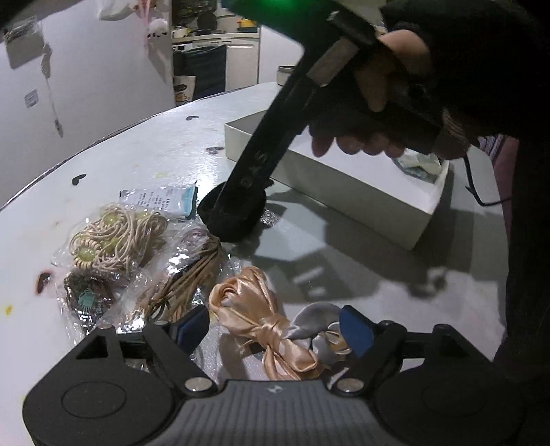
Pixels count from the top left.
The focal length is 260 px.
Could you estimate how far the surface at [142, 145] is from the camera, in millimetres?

About 369 mm.

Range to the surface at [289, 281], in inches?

About 8.3 in.

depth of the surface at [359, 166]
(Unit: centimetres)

About 34.4 cm.

